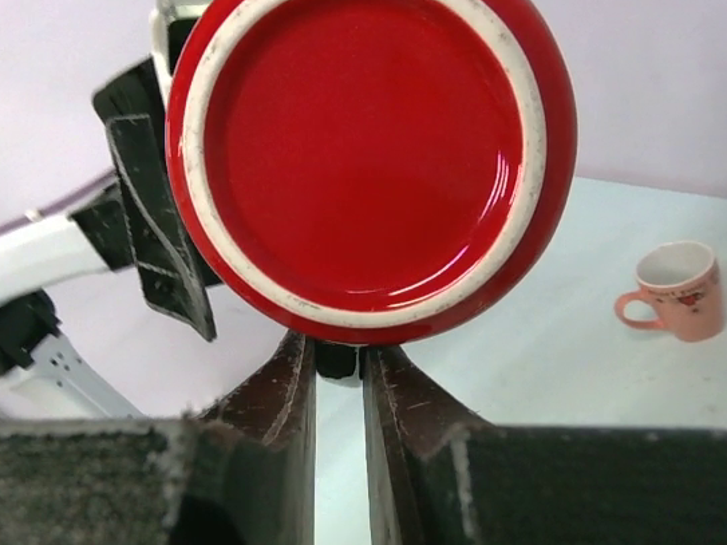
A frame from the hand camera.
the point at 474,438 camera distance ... 36 millimetres.
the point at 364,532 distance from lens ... 569 millimetres.
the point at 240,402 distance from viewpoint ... 85 millimetres.
